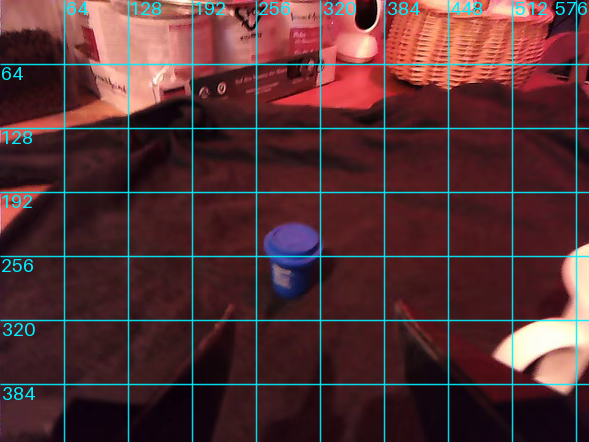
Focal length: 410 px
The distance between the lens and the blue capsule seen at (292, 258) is 242 mm.
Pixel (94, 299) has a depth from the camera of 257 mm.
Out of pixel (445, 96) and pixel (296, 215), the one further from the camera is pixel (445, 96).
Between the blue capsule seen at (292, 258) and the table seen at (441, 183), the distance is 201 mm.
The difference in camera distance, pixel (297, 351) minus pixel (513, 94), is -214 mm.
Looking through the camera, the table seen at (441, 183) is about 380 mm away.
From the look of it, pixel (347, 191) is 376 mm from the camera.
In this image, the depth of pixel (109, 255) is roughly 288 mm.
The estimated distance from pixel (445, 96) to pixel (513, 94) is 68 mm.
